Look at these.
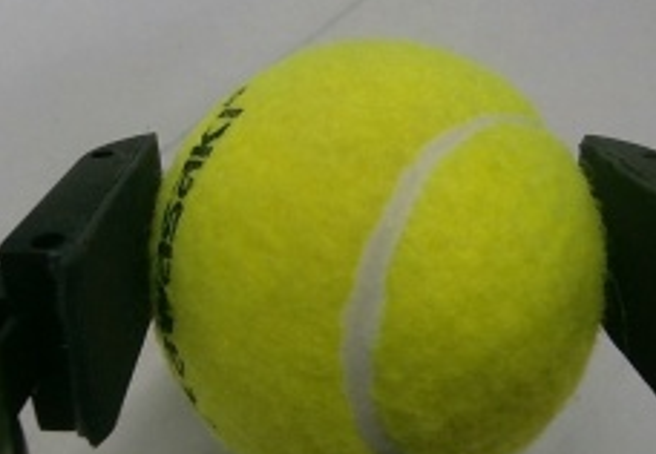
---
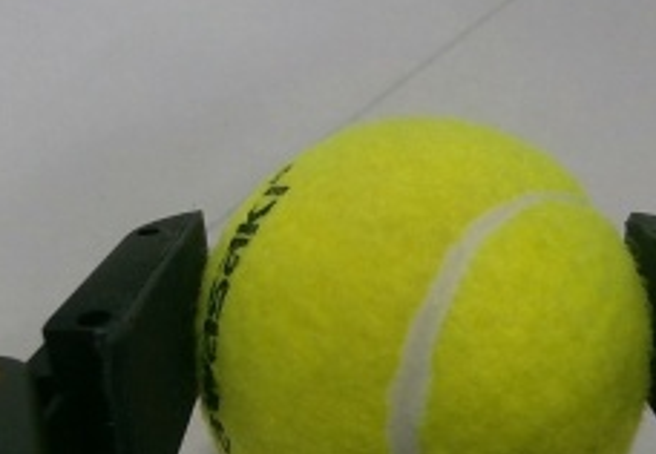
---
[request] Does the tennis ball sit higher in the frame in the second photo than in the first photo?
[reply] No.
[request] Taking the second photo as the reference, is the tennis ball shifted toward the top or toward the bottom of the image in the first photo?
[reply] Toward the top.
